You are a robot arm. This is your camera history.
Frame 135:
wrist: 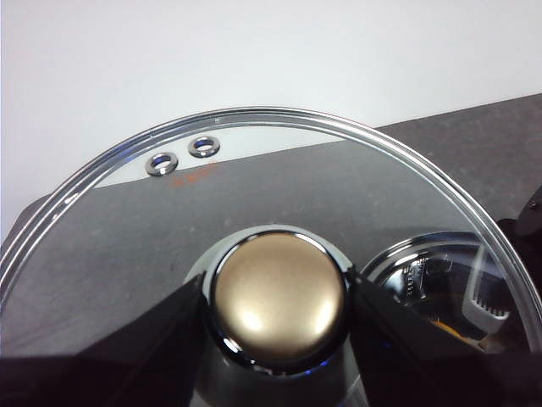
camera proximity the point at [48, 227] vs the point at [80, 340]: The point at [48, 227]
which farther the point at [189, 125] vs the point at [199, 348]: The point at [189, 125]
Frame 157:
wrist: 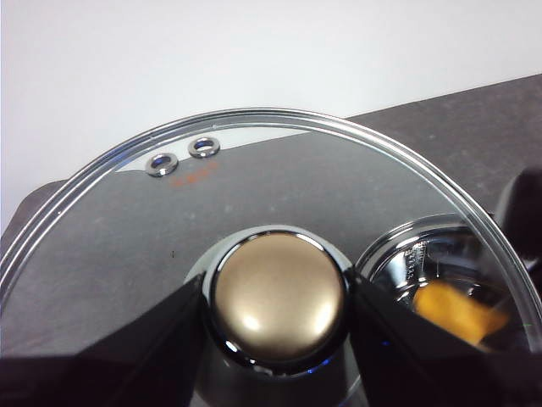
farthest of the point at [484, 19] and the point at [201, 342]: The point at [484, 19]
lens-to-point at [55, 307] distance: 59.3 centimeters
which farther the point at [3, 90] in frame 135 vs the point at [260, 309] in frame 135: The point at [3, 90] in frame 135
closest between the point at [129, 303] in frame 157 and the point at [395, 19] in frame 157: The point at [129, 303] in frame 157
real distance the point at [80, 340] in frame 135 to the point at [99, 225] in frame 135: 26.1 centimeters
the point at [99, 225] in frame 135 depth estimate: 75.3 centimeters
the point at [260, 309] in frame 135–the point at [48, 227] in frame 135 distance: 10.6 centimeters
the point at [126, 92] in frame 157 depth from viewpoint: 72.9 centimeters
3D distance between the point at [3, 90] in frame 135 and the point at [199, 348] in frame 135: 78.0 centimeters
